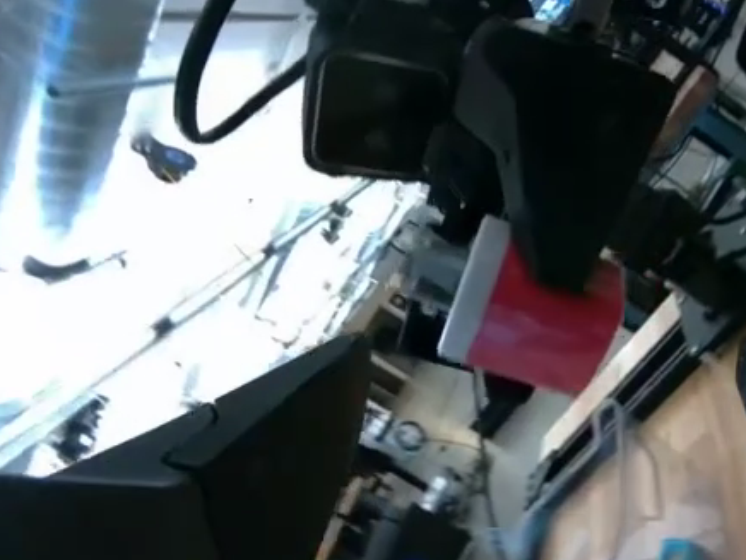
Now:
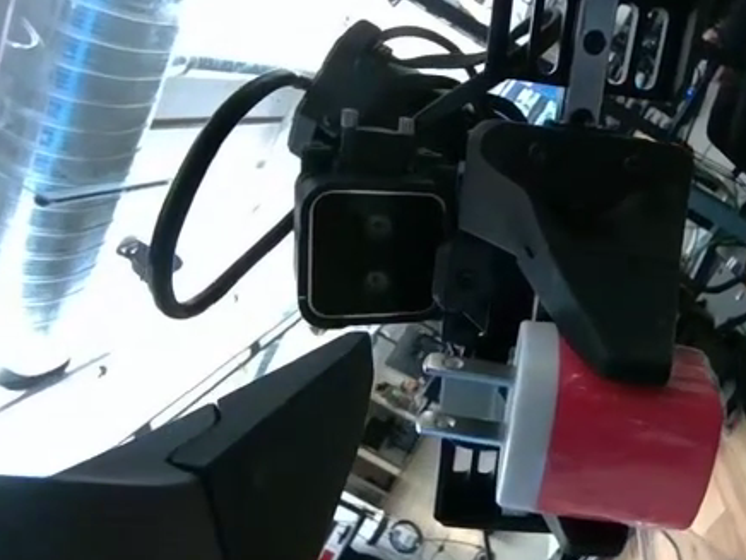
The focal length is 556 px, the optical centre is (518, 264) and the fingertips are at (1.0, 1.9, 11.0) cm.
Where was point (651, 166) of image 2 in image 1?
[631, 92]
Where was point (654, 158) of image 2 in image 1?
[636, 83]
